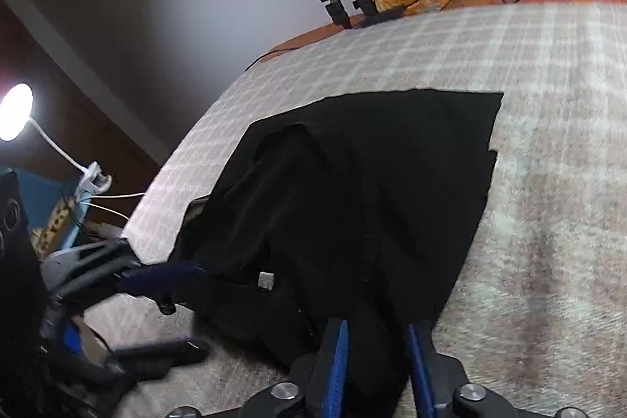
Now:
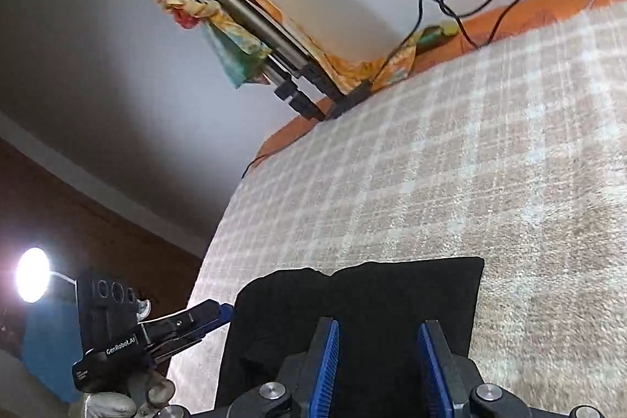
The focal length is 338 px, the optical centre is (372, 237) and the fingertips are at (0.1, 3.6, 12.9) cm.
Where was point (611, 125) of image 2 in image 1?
[602, 85]
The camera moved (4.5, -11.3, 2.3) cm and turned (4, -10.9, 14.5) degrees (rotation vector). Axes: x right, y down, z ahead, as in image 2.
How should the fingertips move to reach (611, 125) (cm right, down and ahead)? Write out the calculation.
In image 1: (602, 85)
Lens distortion: too large to triangulate
Depth ≈ 13.5 cm
Right of the camera ≈ 12.3 cm
Down from the camera ≈ -5.8 cm
Offset = (right, down, depth) - fingertips = (12.3, -5.8, 13.5) - (0.1, 3.6, 12.9) = (12.2, -9.4, 0.6) cm
If I closed now, would that point be between the fingertips? no
